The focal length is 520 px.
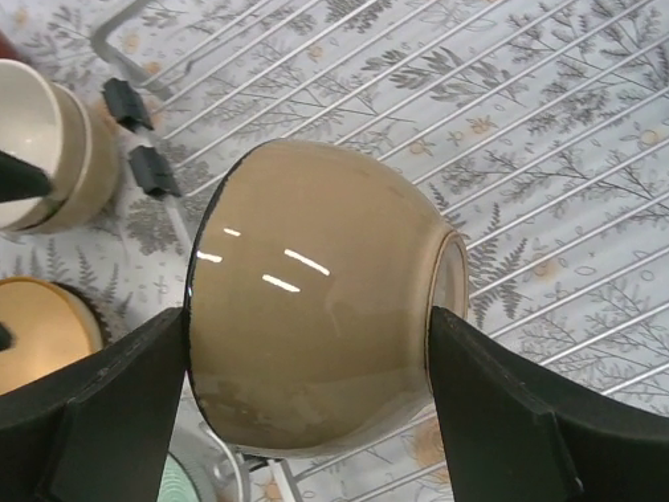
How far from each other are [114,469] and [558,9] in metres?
0.358

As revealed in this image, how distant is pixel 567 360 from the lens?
304 millimetres

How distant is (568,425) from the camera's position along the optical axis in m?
0.069

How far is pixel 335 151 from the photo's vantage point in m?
0.164

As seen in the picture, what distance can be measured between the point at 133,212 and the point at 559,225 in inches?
12.14

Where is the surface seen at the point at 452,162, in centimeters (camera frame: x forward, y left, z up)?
(34.0, -7.6, 5.7)

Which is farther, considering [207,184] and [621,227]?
[207,184]

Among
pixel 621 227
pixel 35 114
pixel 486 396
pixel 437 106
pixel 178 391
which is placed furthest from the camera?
pixel 35 114

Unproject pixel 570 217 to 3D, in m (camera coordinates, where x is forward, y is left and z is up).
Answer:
(0.315, -0.140, 0.020)

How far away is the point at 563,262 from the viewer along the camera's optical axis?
312 millimetres

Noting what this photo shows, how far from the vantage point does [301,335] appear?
0.134 metres

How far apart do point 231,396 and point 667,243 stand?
271 mm

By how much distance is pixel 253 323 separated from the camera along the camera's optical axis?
0.441ft

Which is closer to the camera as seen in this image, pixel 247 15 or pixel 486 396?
pixel 486 396

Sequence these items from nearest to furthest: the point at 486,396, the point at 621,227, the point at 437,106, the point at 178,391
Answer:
the point at 486,396 → the point at 178,391 → the point at 621,227 → the point at 437,106

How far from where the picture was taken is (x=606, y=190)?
31.2cm

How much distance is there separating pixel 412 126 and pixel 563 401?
29.0cm

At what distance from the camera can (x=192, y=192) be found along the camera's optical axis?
0.392 metres

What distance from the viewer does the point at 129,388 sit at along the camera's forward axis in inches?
3.92

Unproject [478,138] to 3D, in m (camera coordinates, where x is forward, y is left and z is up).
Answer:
(0.337, -0.092, 0.072)

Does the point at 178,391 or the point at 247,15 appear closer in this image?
the point at 178,391

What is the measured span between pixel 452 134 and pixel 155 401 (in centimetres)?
27.8

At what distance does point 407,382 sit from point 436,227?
0.045m
